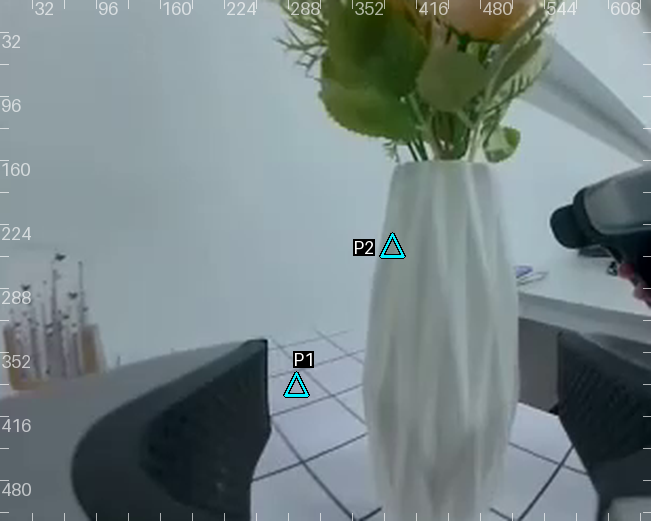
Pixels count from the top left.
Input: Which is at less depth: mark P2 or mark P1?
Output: Mark P2 is closest.
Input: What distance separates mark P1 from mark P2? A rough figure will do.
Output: Straight line: 0.27 meters.
